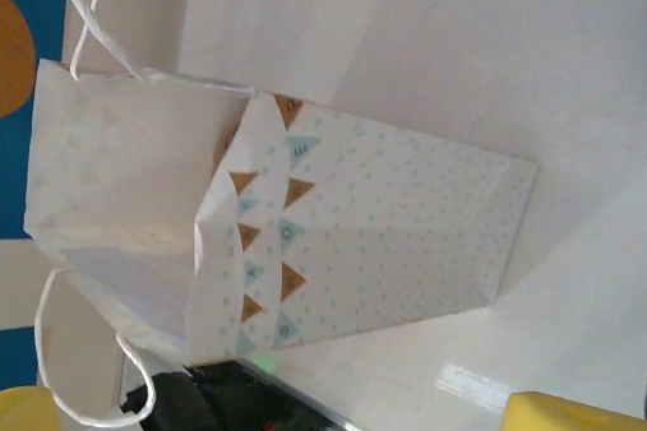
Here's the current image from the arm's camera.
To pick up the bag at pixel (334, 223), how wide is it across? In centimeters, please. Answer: 10.6 centimeters
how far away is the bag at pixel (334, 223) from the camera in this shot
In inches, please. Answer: 9.2 inches
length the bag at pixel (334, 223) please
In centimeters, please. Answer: 33.7 centimeters
